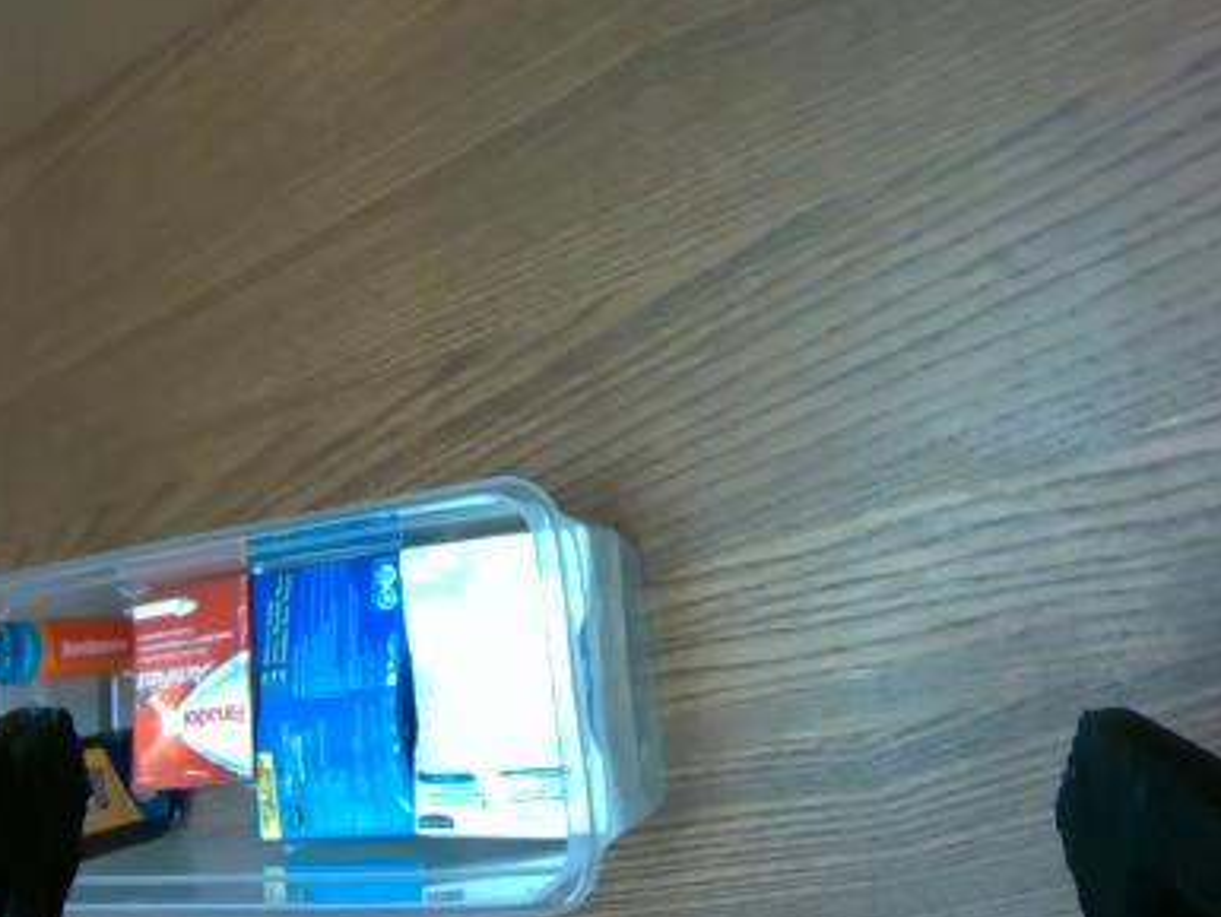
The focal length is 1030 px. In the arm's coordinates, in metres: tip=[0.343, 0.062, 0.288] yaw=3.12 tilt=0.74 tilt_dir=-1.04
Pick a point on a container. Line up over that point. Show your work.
Container: pixel (204, 874)
Spot straight below the gripper: (925, 633)
Gap right in the picture: about -0.278 m
Gap up in the picture: about -0.102 m
Picture right, in the arm's axes = (cos(yaw), sin(yaw)) = (cos(3.12), sin(3.12)) = (-1.000, 0.022)
Picture up, in the arm's axes = (-sin(yaw), cos(yaw)) = (-0.022, -1.000)
Move = gap right * picture right + gap up * picture up = -0.278 * (-1.000, 0.022) + (-0.102) * (-0.022, -1.000) = (0.280, 0.096) m
Target = tip + move = (0.343, 0.062) + (0.280, 0.096) = (0.623, 0.158) m
Length of the move = sqrt(0.280^2 + 0.096^2) = 0.296 m
Already lined up (within 0.02 m)? 0.296 >= 0.02, so no
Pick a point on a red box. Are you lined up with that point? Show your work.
Red box: pixel (191, 620)
Spot straight below the gripper: (925, 633)
Gap right in the picture: about -0.311 m
Gap up in the picture: about -0.002 m
Picture right, in the arm's axes = (cos(yaw), sin(yaw)) = (cos(3.12), sin(3.12)) = (-1.000, 0.022)
Picture up, in the arm's axes = (-sin(yaw), cos(yaw)) = (-0.022, -1.000)
Move = gap right * picture right + gap up * picture up = -0.311 * (-1.000, 0.022) + (-0.002) * (-0.022, -1.000) = (0.311, -0.005) m
Target = tip + move = (0.343, 0.062) + (0.311, -0.005) = (0.654, 0.057) m
Length of the move = sqrt(0.311^2 + (-0.005)^2) = 0.311 m
Lined up (within 0.02 m)? 0.311 >= 0.02, so no
